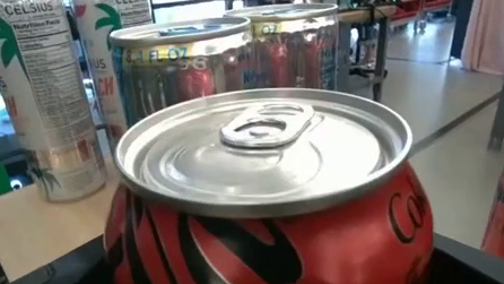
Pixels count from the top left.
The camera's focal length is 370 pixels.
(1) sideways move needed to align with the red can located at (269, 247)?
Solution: left: 0.2 in
